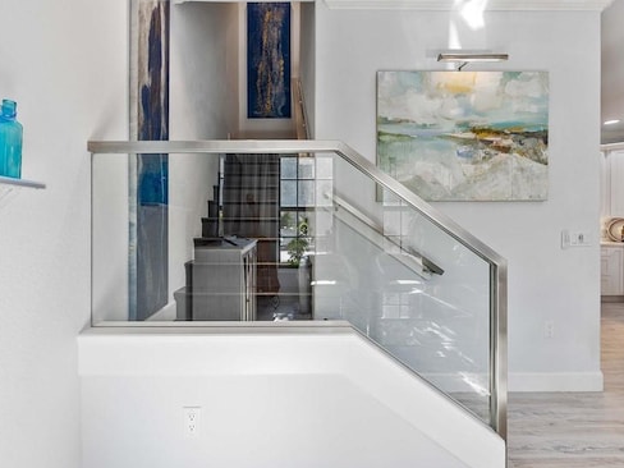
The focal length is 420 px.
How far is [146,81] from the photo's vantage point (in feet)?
7.61

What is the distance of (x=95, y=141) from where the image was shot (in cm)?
179

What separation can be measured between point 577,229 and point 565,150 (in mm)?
593

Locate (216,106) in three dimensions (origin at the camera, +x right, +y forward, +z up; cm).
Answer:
(-107, 472, 143)

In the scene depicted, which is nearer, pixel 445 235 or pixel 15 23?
pixel 15 23

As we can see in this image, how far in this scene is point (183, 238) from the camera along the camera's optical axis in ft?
6.42

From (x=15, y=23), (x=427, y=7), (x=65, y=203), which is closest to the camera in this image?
(x=15, y=23)

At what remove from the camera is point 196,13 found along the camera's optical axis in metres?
3.60

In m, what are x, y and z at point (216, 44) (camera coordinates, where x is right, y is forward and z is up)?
(-1.06, 4.65, 2.11)

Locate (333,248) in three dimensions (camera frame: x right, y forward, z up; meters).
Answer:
(0.10, 1.94, -0.07)

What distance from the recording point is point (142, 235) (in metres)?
1.99

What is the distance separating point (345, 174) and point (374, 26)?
172 cm

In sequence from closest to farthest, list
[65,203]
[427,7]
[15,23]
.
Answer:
[15,23], [65,203], [427,7]

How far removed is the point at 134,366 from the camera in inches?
70.8

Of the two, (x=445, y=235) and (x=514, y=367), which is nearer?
(x=445, y=235)

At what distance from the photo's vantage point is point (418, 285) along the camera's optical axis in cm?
225

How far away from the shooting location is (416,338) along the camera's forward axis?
218 cm

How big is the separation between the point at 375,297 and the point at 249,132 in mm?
4899

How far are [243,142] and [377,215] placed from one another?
68 centimetres

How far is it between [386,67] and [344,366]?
2.20 meters

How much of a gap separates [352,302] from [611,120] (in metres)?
6.40

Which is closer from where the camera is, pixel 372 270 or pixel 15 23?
pixel 15 23

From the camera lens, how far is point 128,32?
2.14 m
